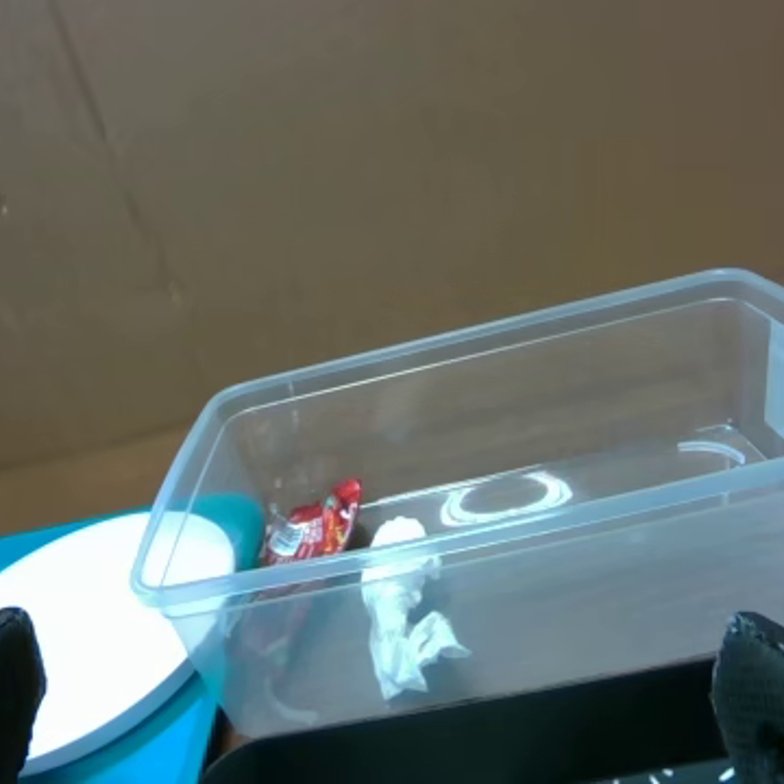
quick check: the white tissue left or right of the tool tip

Right.

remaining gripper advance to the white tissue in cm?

About 14.7 cm.

